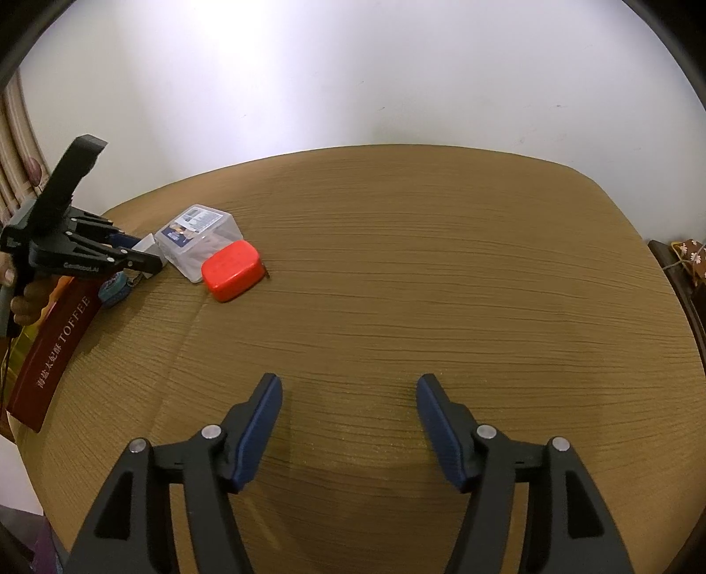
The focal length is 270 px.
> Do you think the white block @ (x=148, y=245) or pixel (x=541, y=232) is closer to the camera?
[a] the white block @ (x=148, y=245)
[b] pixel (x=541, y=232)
b
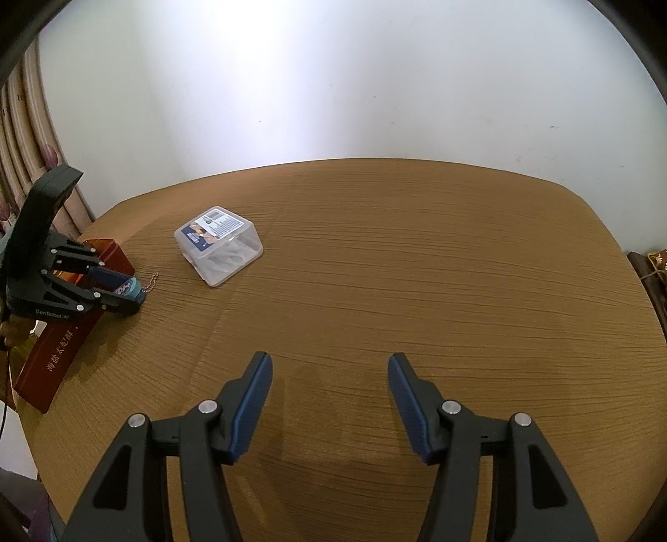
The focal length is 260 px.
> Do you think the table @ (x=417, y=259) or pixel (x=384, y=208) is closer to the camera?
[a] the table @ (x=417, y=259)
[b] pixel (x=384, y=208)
a
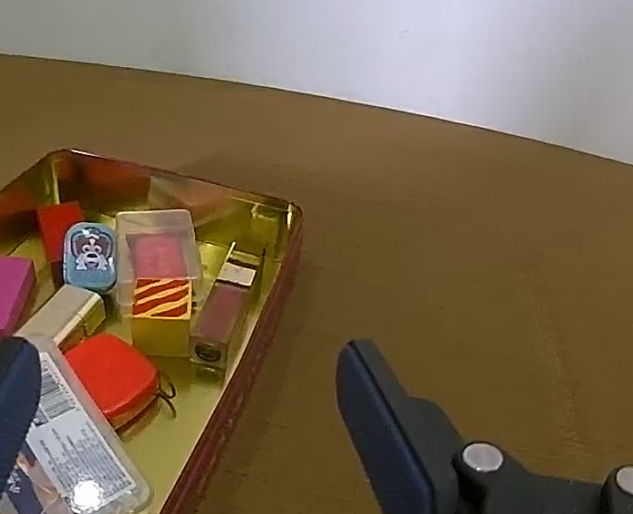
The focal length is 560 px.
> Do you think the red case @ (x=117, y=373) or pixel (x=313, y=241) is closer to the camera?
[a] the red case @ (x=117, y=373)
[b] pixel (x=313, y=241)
a
